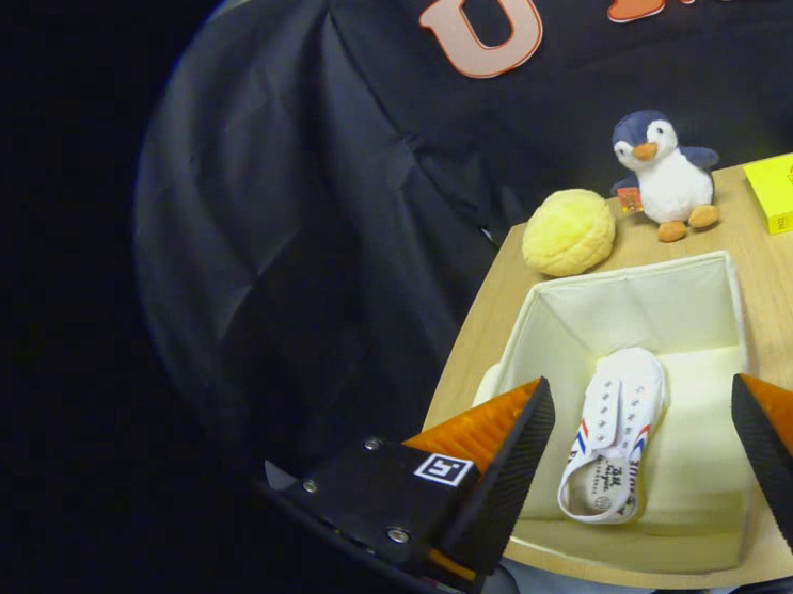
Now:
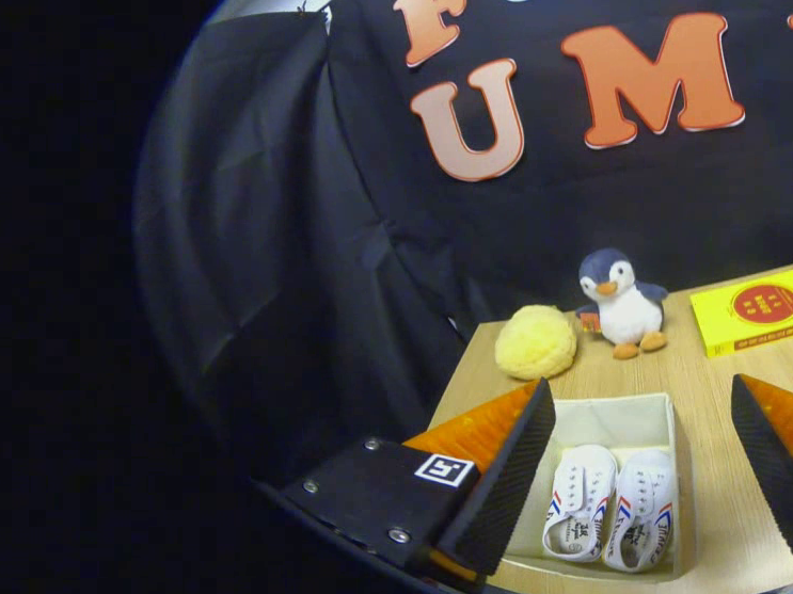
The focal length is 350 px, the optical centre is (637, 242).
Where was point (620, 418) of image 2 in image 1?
[667, 291]
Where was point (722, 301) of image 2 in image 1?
[780, 169]
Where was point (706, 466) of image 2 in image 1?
[775, 371]
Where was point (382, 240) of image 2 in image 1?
[405, 156]
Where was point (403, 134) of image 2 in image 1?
[415, 51]
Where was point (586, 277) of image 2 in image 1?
[620, 142]
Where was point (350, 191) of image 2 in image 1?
[367, 116]
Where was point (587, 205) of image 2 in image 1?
[619, 84]
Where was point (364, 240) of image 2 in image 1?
[386, 161]
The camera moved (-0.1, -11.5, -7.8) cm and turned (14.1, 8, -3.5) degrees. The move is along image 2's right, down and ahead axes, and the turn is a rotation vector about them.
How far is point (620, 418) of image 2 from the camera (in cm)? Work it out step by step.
Match in image 1: (667, 291)
Lens distortion: too large to triangulate
Estimated depth ≈ 36.5 cm
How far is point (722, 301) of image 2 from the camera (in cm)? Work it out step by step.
Match in image 1: (780, 169)
Lens distortion: too large to triangulate
Estimated depth ≈ 68.2 cm
